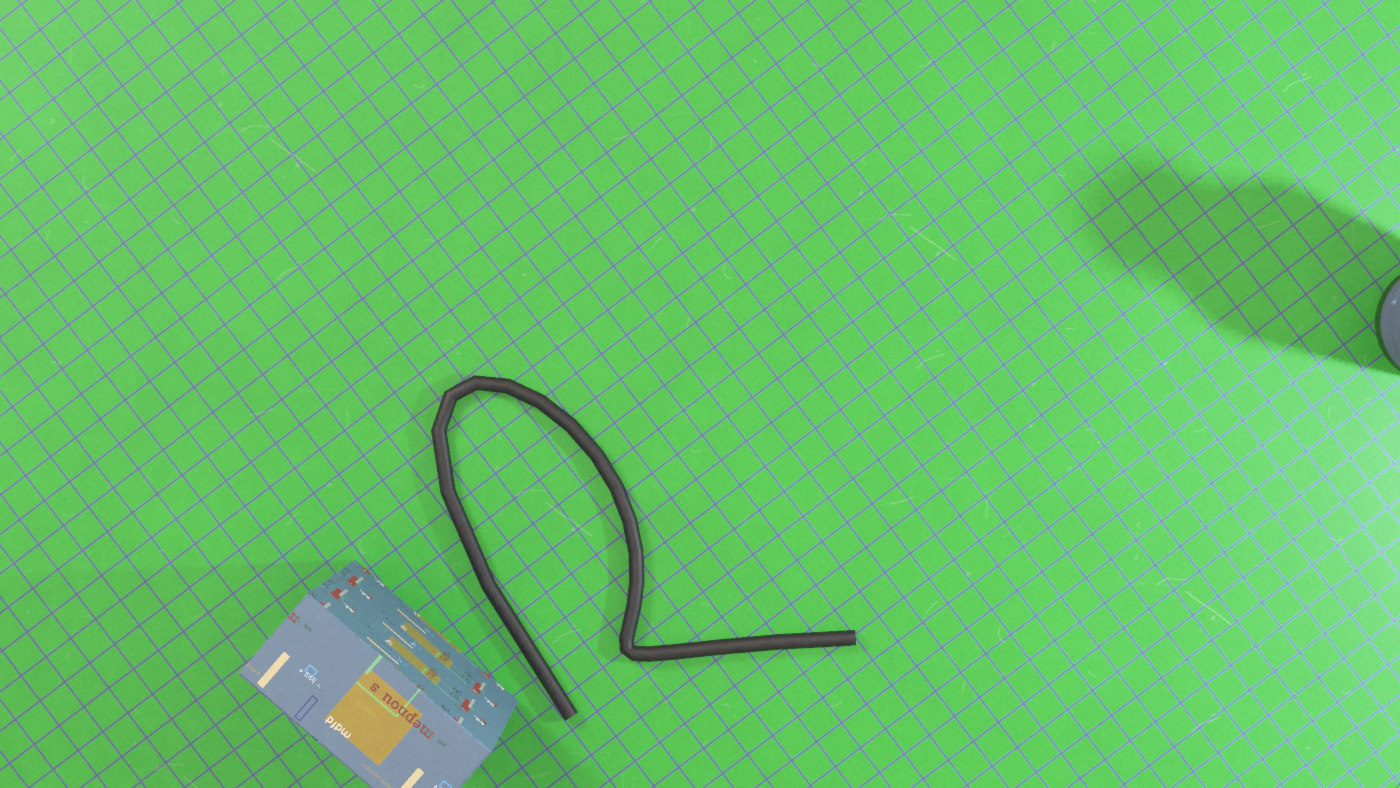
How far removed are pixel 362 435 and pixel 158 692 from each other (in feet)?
0.44

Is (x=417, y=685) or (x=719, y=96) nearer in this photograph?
(x=417, y=685)

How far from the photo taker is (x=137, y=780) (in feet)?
5.38

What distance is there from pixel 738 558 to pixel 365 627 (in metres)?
0.20

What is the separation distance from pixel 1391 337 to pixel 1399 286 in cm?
2.2

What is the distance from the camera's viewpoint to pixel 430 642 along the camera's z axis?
5.217 ft

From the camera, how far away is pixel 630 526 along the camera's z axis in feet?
5.35

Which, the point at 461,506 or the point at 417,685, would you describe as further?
the point at 461,506

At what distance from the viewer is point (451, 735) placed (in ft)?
4.79

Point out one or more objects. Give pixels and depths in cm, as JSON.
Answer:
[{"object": "box", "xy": [380, 686], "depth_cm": 145.8}]

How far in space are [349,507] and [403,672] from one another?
7.28 inches

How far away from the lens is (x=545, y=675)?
1632 mm

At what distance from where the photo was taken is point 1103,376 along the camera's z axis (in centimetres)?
163.3

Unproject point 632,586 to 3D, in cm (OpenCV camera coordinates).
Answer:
(-2.8, 7.9, 163.1)

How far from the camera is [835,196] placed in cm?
163.2

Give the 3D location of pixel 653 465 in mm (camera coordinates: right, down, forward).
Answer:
(-19, 29, 1636)

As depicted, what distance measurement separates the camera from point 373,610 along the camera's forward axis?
1547 mm
